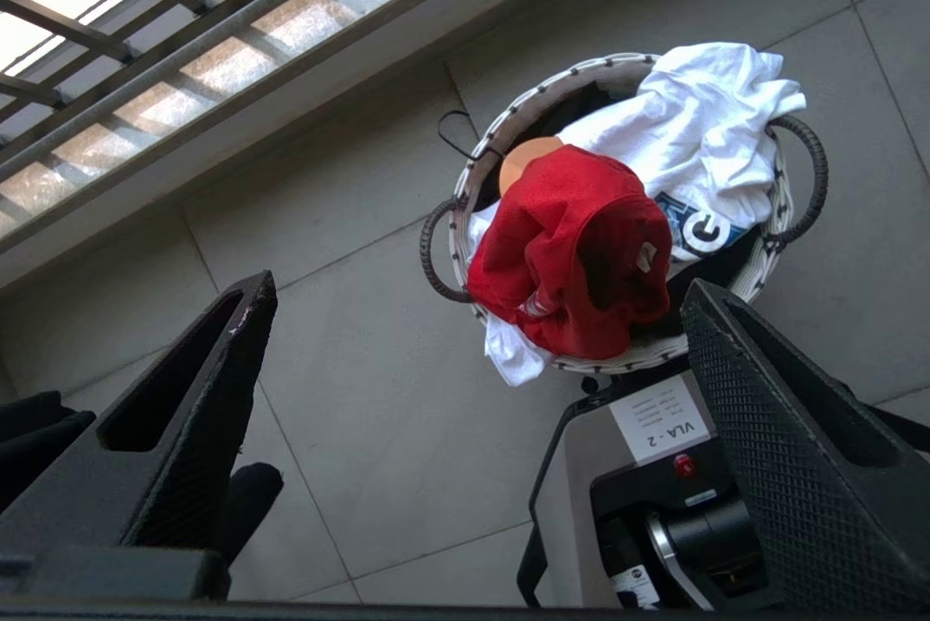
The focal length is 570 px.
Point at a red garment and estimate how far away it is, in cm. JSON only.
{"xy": [562, 258], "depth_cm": 57.5}
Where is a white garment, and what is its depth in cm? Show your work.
Location: (682, 132)
Edge pixels: (651, 72), (762, 221)
Span in the image = sqrt((762 - 651)**2 + (221 - 72)**2) = 186 px
Real span ~ 21.1 cm
Distance from the camera = focal length * real span / span in the image = 570 * 21.1 / 186 = 64.7 cm
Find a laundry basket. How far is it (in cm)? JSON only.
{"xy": [616, 72], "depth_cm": 68.2}
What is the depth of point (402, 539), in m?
1.191
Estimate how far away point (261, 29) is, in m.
0.799
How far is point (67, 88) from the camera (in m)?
0.804
